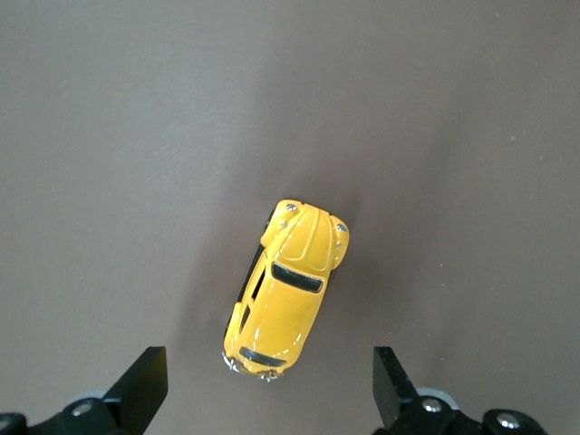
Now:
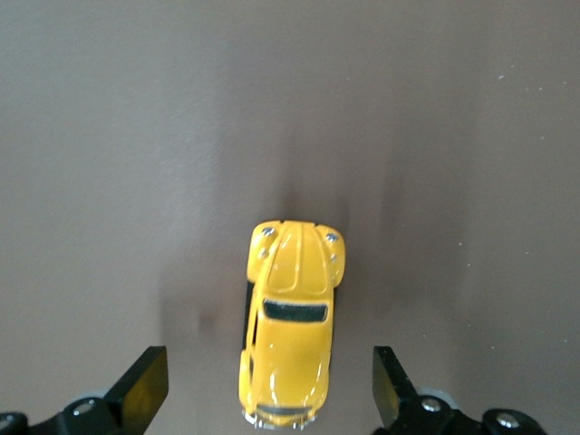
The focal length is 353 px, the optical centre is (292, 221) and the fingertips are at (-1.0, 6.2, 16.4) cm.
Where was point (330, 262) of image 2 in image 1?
[335, 247]
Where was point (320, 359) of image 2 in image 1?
[302, 326]
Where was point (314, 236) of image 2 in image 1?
[328, 222]
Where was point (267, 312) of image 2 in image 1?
[273, 272]
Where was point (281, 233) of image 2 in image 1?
[301, 212]
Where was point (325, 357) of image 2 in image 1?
[308, 324]
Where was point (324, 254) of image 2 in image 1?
[332, 239]
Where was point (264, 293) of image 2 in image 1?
[274, 256]
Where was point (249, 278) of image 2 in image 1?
[262, 242]
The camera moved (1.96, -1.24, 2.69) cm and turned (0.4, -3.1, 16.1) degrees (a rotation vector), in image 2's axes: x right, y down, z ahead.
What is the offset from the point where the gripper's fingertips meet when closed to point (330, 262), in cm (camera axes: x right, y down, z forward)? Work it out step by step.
In image 1: (335, 247)
Lens distortion: small
With the camera's turn undone = (335, 247) rotated by (-0.4, 3.1, -16.1) degrees = (360, 234)
Disparity in x = 360 − 330 = 30 px
Pixels from centre = 360 − 292 = 68 px
Depth = (focal length × move right − pixels from centre × move ahead) / disparity = (353 × 1.96 − 68 × 2.69) / 30 = (691.88 − 182.92) / 30 = 508.96 / 30 = 17.0 cm
Right of the camera = (x − centre x) × depth / focal length = (330 − 292) × 17.0 / 353 = 1.8 cm
Down from the camera = (y − centre y) × depth / focal length = (262 − 221) × 17.0 / 353 = 2.0 cm
Offset = (right, down, depth) − fingertips = (1.8, 2.0, 17.0) − (-1.0, 6.2, 16.4) = (2.8, -4.2, 0.6) cm
Is that point where the fingertips would close? no
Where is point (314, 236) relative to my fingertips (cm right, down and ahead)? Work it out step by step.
In image 1: (328, 222)
Lens distortion: small
With the camera's turn undone = (328, 222) rotated by (-0.4, 3.1, -16.1) degrees = (346, 212)
Disparity in x = 346 − 314 = 32 px
Pixels from centre = 346 − 292 = 54 px
Depth = (focal length × move right − pixels from centre × move ahead) / disparity = (353 × 1.96 − 54 × 2.69) / 32 = (691.88 − 145.26) / 32 = 546.62 / 32 = 17.1 cm
Right of the camera = (x − centre x) × depth / focal length = (314 − 292) × 17.1 / 353 = 1.1 cm
Down from the camera = (y − centre y) × depth / focal length = (236 − 221) × 17.1 / 353 = 0.7 cm
Offset = (right, down, depth) − fingertips = (1.1, 0.7, 17.1) − (-1.0, 6.2, 16.4) = (2.1, -5.5, 0.7) cm
Is that point where the fingertips would close? no
